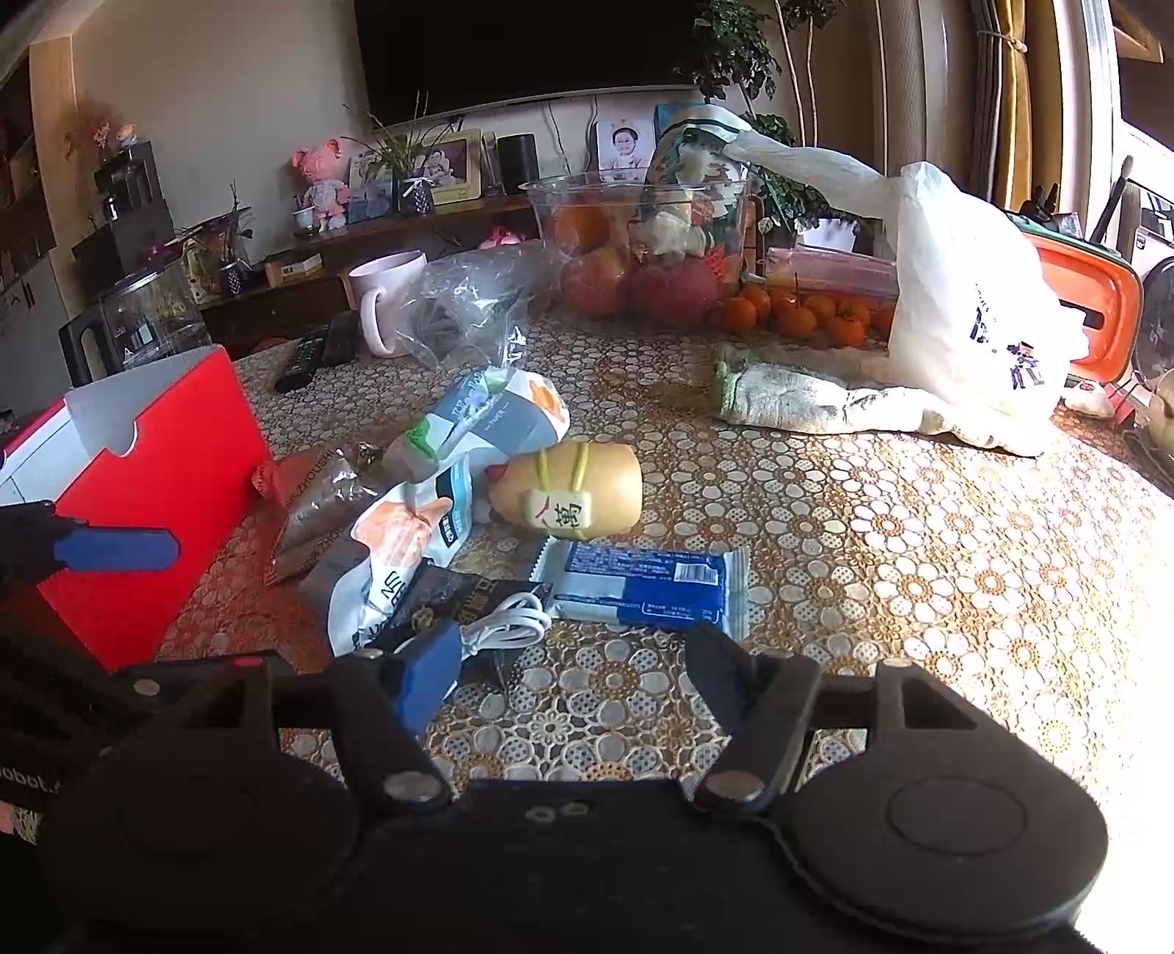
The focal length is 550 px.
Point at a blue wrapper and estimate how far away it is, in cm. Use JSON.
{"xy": [601, 584], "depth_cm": 23.8}
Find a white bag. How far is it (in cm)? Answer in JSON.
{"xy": [984, 332], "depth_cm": 28.7}
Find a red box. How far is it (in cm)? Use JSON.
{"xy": [152, 445], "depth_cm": 24.9}
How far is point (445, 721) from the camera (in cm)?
20.6
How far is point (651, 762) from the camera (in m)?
0.184
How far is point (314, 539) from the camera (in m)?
0.288
